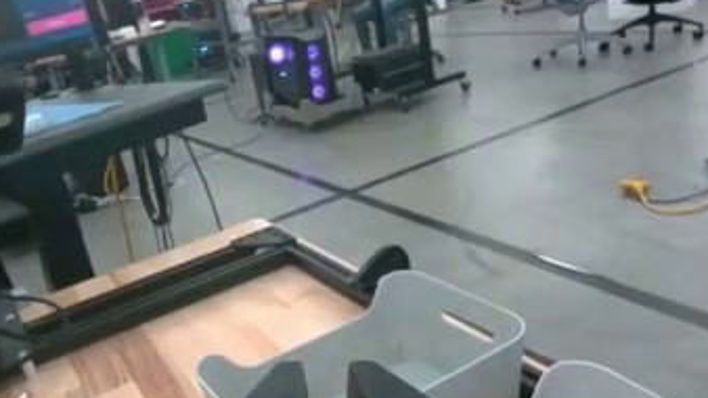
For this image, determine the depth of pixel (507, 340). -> Roughly 0.45m
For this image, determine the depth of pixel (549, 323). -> Roughly 2.22m
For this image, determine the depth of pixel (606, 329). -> Roughly 2.15m
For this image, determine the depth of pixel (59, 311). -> Roughly 0.72m
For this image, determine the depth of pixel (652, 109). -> Roughly 4.13m
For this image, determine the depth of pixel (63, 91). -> Roughly 1.55m
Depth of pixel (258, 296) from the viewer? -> Roughly 0.73m
